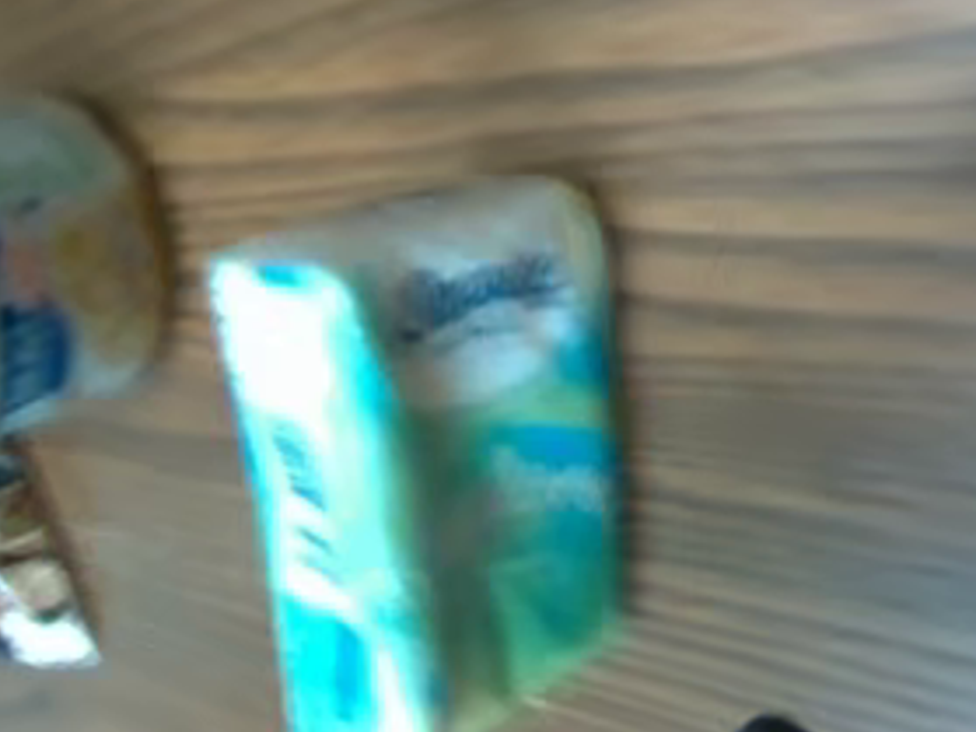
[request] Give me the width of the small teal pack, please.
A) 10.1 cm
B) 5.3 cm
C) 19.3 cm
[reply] B
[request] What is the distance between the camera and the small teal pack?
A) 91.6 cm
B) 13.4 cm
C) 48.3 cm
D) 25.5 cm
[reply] B
